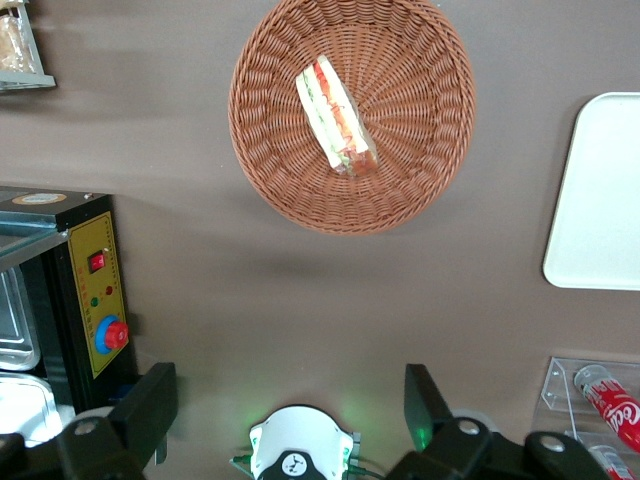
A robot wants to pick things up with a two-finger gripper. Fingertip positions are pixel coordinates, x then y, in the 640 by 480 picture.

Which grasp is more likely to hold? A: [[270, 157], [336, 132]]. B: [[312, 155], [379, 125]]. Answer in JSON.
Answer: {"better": "B", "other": "finger_hits_object"}

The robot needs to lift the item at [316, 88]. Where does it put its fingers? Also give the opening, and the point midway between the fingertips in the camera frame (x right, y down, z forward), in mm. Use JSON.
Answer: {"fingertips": [[304, 140], [371, 113]], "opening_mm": 80, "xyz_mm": [16, -130, 428]}

